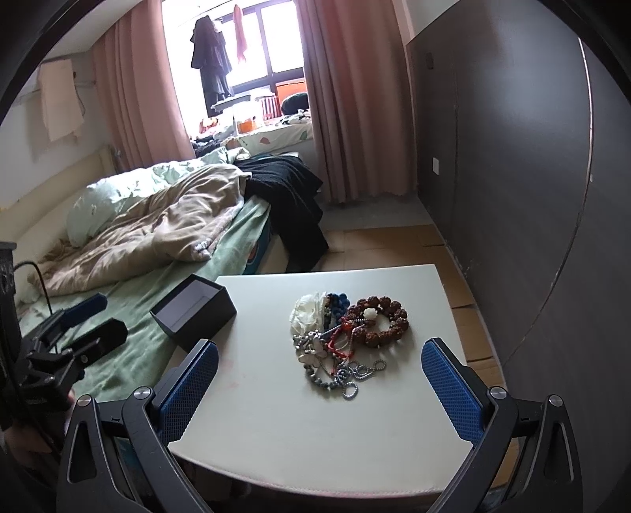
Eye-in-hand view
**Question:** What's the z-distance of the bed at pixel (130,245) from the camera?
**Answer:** 584mm

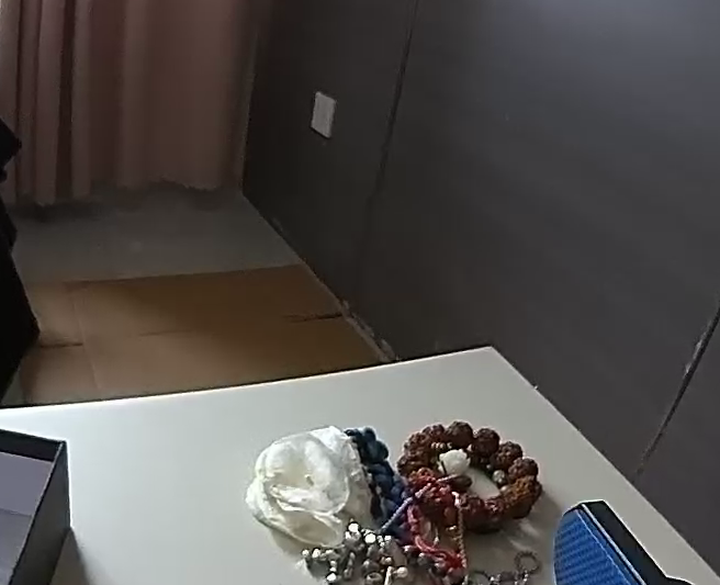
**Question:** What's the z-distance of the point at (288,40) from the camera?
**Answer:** 1592mm

